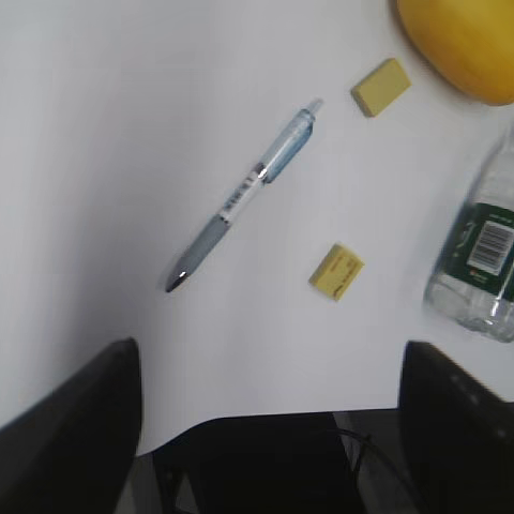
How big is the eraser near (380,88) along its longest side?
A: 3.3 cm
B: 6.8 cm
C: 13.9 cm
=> A
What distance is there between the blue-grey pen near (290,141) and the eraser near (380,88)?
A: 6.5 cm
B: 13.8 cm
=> A
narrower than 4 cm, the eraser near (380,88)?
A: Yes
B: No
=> A
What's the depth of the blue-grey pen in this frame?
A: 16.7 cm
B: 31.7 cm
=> B
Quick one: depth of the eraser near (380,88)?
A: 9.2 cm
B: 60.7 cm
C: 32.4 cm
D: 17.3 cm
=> C
